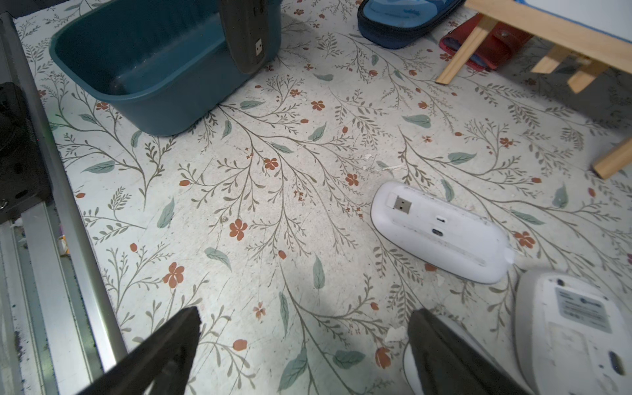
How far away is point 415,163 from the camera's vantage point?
9.33 inches

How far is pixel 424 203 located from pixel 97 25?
39.4 centimetres

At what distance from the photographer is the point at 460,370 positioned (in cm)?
7.0

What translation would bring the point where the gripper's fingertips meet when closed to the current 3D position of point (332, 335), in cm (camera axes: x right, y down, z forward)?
(2.0, 5.2, 7.7)

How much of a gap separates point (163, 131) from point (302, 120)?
153 mm

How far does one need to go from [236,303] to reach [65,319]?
5.42 inches

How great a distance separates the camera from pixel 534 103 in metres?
0.270

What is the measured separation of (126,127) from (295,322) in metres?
0.279

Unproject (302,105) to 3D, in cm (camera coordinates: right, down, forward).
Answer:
(-0.5, -10.2, 27.4)

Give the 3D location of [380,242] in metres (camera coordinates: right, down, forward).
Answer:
(0.068, 0.042, 0.202)

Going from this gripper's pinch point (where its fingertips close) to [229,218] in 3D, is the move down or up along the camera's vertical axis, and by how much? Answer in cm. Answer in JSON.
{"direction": "up", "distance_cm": 2.9}

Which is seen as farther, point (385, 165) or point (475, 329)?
point (385, 165)

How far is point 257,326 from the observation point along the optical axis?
0.175 meters

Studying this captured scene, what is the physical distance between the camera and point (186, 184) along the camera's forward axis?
0.229 metres

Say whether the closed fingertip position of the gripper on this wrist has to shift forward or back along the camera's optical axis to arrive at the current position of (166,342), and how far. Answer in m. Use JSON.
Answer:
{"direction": "back", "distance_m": 0.023}

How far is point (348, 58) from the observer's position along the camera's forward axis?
1.019 ft

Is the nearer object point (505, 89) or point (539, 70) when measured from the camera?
point (539, 70)

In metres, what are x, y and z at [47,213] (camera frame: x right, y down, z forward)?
(-0.256, 0.018, 0.218)

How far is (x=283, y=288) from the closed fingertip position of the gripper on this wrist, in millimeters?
96

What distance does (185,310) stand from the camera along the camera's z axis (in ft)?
0.294

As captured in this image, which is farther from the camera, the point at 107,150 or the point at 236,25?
the point at 107,150

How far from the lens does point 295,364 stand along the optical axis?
164mm

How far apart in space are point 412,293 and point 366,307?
4.1 centimetres

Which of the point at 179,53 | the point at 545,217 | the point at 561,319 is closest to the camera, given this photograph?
the point at 561,319

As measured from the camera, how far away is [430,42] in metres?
0.324

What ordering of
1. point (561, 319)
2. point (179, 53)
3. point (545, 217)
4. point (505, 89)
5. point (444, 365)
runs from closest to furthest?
point (444, 365) < point (561, 319) < point (545, 217) < point (505, 89) < point (179, 53)

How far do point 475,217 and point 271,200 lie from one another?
180 millimetres
